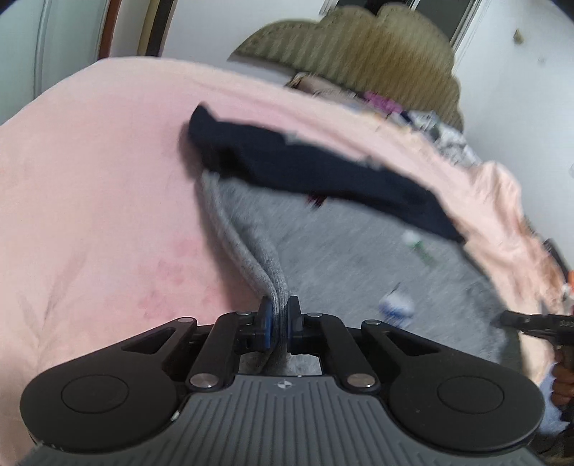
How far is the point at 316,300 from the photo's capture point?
18.6 centimetres

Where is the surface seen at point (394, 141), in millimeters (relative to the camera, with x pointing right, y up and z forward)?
(318, 292, 691)

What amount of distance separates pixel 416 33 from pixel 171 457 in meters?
2.095

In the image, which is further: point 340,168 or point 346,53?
point 346,53

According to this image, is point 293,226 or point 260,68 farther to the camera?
point 260,68

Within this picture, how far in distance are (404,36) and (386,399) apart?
198.8 centimetres

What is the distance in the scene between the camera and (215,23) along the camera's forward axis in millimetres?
1035

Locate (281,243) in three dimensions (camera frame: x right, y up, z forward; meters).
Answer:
(-0.002, -0.001, 0.211)

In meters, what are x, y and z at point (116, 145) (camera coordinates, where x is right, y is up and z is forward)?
(-0.184, 0.107, 0.239)

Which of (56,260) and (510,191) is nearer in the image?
(56,260)

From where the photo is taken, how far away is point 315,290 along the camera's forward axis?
0.628ft

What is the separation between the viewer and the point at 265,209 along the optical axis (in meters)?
0.240

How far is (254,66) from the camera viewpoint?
4.239 ft

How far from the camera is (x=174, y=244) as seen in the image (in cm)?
18.8

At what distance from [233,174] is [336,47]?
153.4 cm

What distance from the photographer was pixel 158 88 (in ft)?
1.287

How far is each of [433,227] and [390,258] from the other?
0.170 metres

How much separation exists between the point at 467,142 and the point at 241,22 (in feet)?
7.599

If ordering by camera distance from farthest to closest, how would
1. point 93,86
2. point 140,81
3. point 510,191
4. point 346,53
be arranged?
point 346,53, point 510,191, point 140,81, point 93,86

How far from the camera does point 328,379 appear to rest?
0.202 feet

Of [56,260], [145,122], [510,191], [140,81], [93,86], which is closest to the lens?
[56,260]

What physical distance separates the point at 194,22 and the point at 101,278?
59.13 inches

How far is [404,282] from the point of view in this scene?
23.6cm
